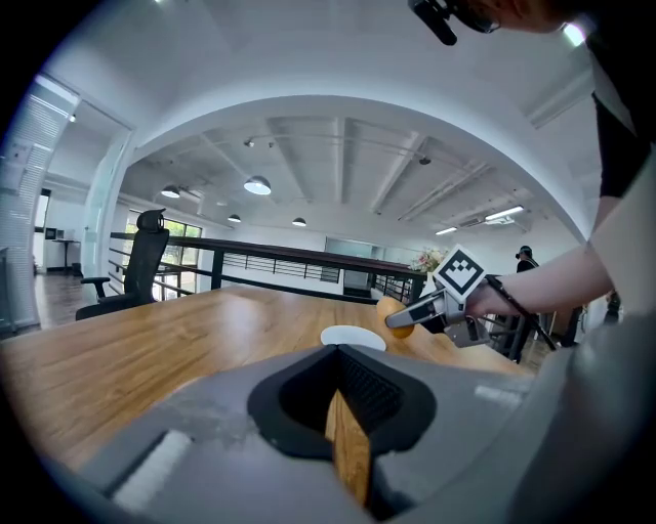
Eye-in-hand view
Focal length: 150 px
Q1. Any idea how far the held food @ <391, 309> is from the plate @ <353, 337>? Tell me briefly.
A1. 0.15m or so.

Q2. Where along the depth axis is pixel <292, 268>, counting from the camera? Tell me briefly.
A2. Looks like 6.57m.

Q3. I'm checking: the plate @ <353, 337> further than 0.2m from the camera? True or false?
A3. true

